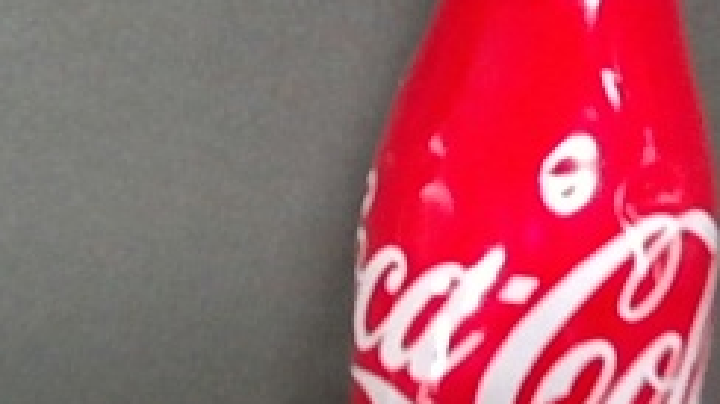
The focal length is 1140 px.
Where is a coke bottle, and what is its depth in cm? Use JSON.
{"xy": [526, 384], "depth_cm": 14.2}
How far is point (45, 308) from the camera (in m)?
0.184
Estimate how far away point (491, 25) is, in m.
0.145
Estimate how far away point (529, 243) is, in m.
0.140
